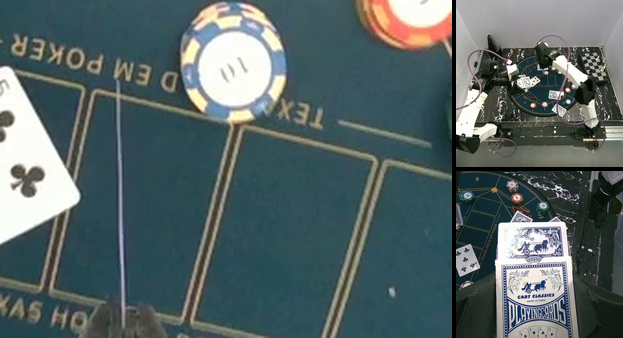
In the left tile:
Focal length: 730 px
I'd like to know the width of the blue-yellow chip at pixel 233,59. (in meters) 0.041 meters
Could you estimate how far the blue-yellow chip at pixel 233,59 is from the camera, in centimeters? 27.8 centimeters
